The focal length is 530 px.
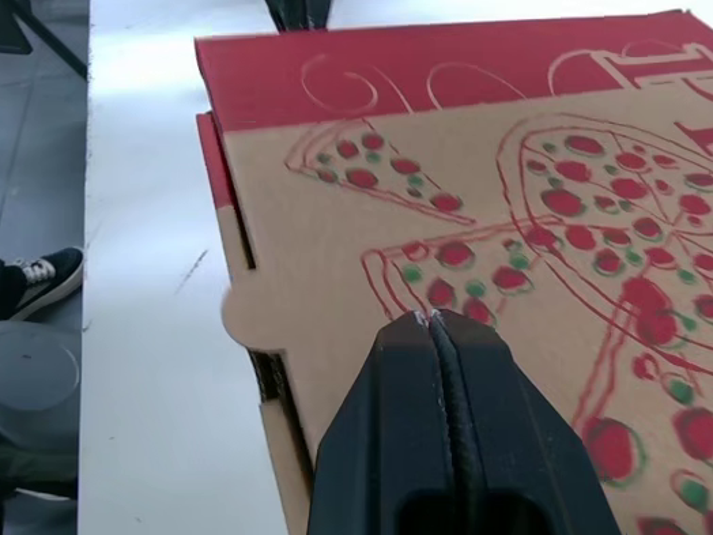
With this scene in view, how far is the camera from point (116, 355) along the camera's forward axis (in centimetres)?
20.9

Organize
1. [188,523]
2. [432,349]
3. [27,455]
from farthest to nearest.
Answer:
[27,455] → [188,523] → [432,349]

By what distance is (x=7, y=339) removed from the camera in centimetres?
34.6

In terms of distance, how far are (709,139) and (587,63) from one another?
5.1cm

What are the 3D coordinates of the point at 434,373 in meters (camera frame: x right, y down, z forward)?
(0.011, 0.015, 0.072)

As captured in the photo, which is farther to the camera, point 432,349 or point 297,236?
point 297,236

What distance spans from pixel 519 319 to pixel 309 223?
0.05m

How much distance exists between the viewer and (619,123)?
165 mm

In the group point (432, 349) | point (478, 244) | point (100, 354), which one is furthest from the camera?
point (100, 354)

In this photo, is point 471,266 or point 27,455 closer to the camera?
point 471,266

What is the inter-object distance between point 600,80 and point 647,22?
0.203 ft

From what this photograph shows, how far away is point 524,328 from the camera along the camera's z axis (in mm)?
112

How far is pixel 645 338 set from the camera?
0.11 metres

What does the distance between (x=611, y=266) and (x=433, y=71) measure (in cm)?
9.0

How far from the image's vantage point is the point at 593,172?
0.482 feet

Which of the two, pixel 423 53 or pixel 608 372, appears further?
pixel 423 53

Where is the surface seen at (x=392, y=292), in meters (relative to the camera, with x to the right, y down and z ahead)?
(0.008, 0.005, 0.117)

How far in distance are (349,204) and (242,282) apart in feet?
0.11

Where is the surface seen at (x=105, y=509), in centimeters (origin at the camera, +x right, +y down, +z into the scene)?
(-8.0, 7.8, 17.1)

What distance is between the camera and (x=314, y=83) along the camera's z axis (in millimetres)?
167

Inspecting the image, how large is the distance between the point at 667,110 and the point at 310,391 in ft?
0.51

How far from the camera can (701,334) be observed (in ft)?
0.38

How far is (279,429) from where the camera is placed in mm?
105
